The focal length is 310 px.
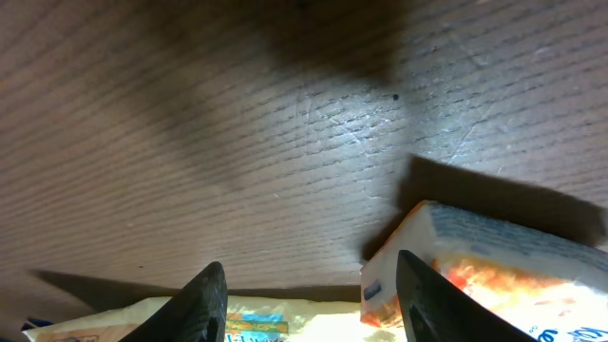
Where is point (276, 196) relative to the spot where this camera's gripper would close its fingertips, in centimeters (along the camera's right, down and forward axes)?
(-0.8, -2.6, 1.4)

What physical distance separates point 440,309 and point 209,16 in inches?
3.44

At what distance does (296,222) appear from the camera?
11.8cm

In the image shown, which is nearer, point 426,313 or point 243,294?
point 426,313

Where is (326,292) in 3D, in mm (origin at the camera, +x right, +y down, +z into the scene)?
(12, 61, 153)

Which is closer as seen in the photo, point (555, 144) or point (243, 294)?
point (555, 144)

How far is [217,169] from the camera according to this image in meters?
0.10

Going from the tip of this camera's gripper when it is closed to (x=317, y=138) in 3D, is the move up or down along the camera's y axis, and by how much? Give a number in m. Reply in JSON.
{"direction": "up", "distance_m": 0.044}

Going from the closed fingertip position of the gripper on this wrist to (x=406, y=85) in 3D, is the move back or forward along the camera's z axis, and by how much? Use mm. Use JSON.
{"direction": "back", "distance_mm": 19}

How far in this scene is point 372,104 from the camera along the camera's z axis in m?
0.08

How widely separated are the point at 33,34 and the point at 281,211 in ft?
0.28

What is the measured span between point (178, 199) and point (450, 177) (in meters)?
0.10

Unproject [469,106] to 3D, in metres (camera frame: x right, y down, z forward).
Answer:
(0.043, -0.016, 0.078)

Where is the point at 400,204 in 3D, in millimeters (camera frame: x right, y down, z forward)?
(34, 12, 105)

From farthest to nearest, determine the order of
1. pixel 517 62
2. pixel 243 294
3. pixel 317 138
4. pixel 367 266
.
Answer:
pixel 243 294 → pixel 367 266 → pixel 317 138 → pixel 517 62

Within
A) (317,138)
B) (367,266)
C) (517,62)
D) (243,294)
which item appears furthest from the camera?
(243,294)

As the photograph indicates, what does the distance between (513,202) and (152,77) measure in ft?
0.38

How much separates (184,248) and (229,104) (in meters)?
0.08

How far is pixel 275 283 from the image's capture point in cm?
15.2

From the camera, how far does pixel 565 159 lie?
85 mm

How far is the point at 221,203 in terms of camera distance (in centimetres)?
11.4

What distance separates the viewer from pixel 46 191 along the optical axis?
12.0 cm

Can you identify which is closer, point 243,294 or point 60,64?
point 60,64

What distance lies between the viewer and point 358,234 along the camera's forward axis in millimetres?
119

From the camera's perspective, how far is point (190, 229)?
0.418 feet

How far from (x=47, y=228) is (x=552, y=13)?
0.632 ft

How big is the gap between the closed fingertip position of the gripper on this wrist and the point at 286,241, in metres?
0.03
